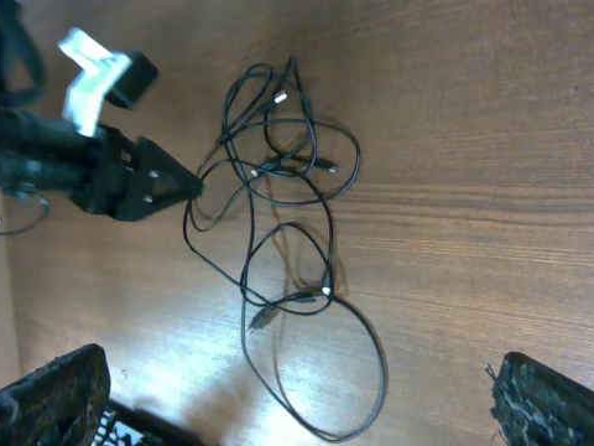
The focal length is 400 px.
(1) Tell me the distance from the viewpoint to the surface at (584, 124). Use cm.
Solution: roughly 27.3 cm
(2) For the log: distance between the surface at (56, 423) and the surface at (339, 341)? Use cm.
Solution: roughly 35.4 cm
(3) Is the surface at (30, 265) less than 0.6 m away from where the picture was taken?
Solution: no
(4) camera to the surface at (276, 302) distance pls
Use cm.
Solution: roughly 45.6 cm
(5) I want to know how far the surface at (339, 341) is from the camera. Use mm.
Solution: roughly 410 mm
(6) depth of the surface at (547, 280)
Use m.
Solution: roughly 0.294 m
